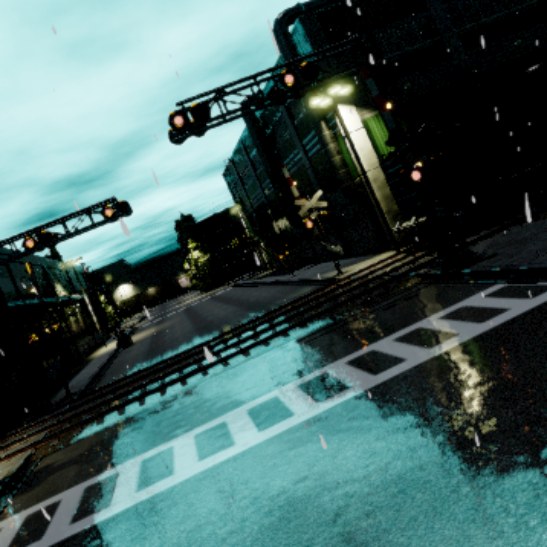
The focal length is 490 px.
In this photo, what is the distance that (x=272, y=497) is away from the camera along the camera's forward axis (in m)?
7.72

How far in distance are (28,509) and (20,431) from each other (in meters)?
10.3

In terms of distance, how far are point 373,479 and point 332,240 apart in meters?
33.0

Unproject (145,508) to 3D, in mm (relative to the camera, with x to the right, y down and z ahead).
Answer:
(-2393, 4305, 9106)

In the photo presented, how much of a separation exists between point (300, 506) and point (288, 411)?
155 inches

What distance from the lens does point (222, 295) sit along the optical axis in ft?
198

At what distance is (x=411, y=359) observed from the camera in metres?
11.2

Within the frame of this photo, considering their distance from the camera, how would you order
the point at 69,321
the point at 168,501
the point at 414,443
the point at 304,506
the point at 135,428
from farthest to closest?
the point at 69,321 → the point at 135,428 → the point at 168,501 → the point at 414,443 → the point at 304,506

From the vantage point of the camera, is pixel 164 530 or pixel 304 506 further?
pixel 164 530

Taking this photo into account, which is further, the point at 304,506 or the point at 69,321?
the point at 69,321

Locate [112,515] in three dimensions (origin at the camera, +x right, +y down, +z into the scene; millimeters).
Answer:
(-3110, 4594, 9355)

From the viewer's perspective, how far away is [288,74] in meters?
16.7

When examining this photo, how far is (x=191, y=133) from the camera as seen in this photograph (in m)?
17.0

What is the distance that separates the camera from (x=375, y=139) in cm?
2930

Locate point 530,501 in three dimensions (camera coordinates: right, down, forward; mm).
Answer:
(2678, 2383, 5564)

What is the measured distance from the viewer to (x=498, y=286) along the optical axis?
1421 centimetres

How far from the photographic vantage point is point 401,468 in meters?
7.14

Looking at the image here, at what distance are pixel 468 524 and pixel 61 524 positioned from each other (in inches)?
318

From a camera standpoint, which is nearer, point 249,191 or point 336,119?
point 336,119

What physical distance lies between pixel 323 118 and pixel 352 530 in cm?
2644

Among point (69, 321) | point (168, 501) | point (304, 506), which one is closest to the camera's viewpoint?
point (304, 506)

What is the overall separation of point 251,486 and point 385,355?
523 cm

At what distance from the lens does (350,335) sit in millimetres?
15519
